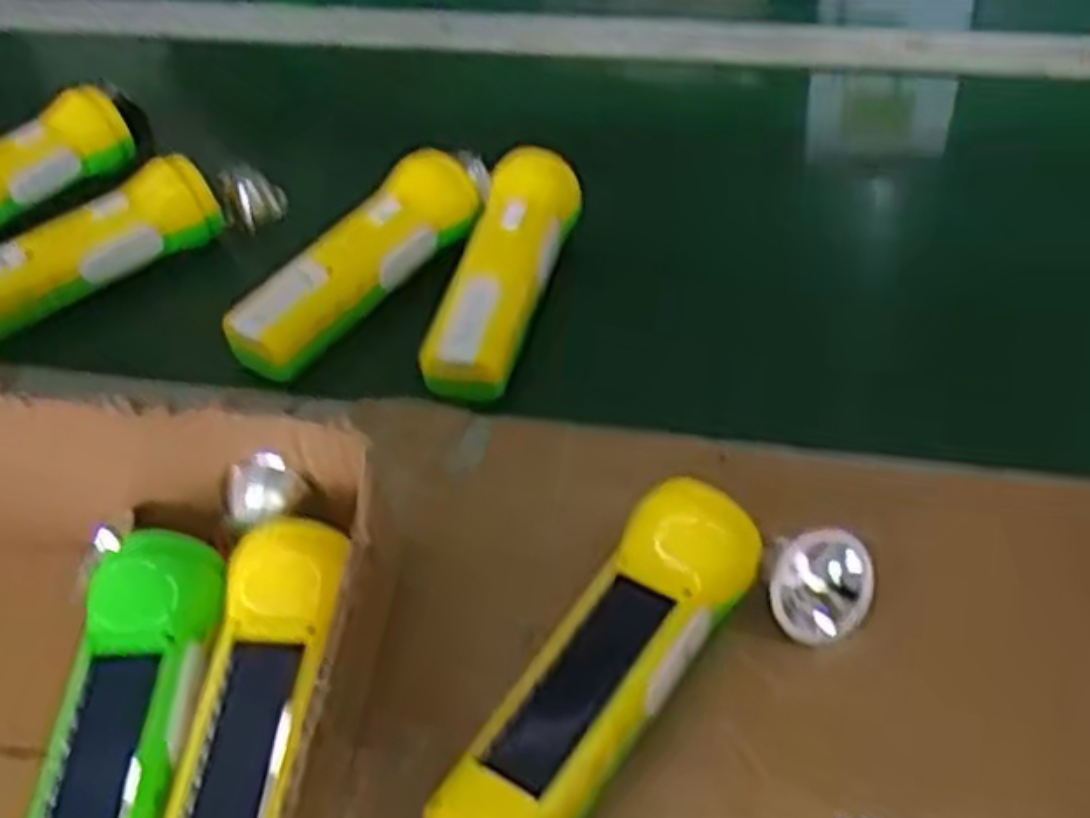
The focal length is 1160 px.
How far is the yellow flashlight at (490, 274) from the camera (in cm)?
63.3
